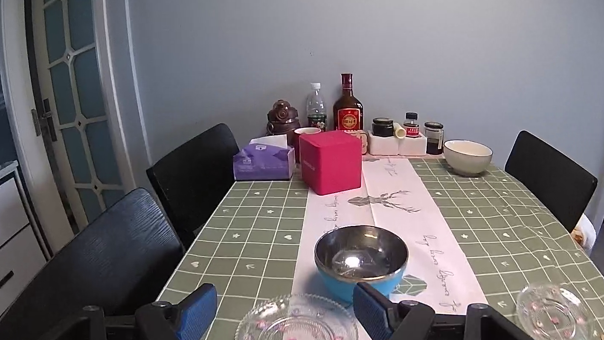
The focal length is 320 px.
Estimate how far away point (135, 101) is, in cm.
107.3
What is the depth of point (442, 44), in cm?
84.0
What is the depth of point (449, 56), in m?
0.85
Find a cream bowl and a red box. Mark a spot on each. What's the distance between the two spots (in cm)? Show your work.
Cream bowl: pixel (469, 158), depth ≈ 73.1 cm
Red box: pixel (329, 156), depth ≈ 69.2 cm
Gap across the image ≈ 39.0 cm
Depth gap = 73.1 - 69.2 = 3.9 cm
Straight-line distance = √(gap across the image² + depth gap²) = √(39.0² + 3.9²) = 39.2 cm
